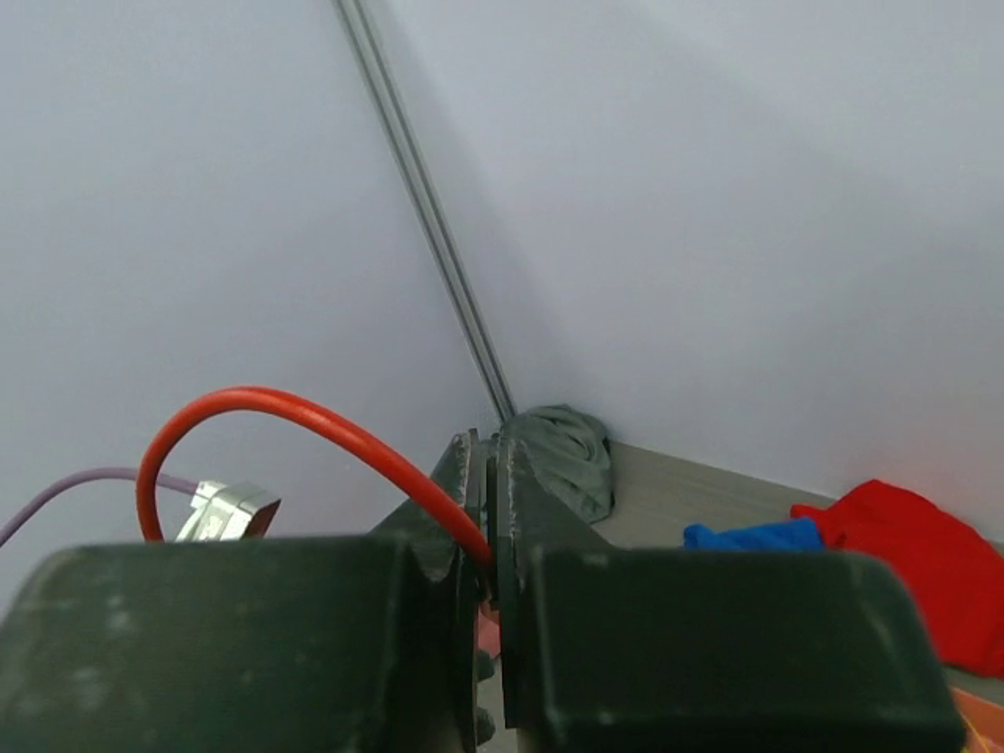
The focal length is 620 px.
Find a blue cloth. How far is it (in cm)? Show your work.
Position in the image: (796, 534)
Opposite edges: (684, 534), (818, 534)
Span in the image = 818 - 684 = 134 px
Physical span ≈ 15.1 cm
Distance = focal length · physical span / span in the image = 620 · 15.1 / 134 = 69.9 cm
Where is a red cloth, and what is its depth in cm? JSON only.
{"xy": [949, 568], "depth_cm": 62.8}
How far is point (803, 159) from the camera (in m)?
0.565
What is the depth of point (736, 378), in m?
0.775
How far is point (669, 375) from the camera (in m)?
0.842
